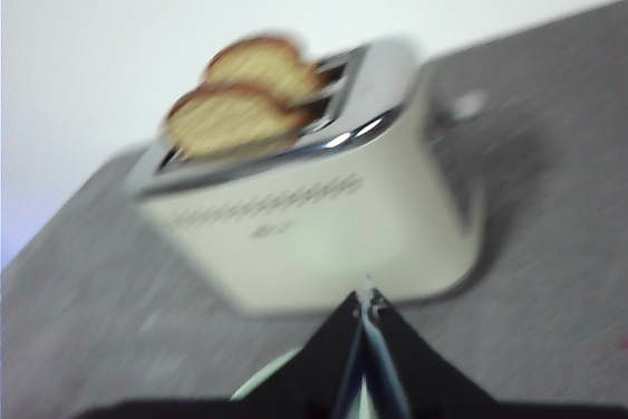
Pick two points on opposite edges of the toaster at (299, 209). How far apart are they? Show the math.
Actual size ≈ 23.6 cm
Edge pixels: (186, 256), (448, 149)
Apparent size = sqrt((448 - 186)^2 + (256 - 149)^2) = 283 px
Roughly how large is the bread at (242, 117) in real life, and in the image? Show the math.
Actual size ≈ 10.2 cm
Edge pixels: (165, 125), (302, 111)
Apparent size = sqrt((302 - 165)^2 + (125 - 111)^2) = 138 px
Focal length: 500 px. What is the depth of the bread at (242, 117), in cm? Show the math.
Distance from the camera = focal length * actual size / apparent size = 500 * 10.2 / 138 = 37.0 cm
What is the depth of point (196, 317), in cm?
53.7
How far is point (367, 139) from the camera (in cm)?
31.3
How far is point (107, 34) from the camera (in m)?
0.853
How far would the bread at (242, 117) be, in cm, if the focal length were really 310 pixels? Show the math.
Distance from the camera = focal length * actual size / apparent size = 310 * 10.2 / 138 = 22.9 cm
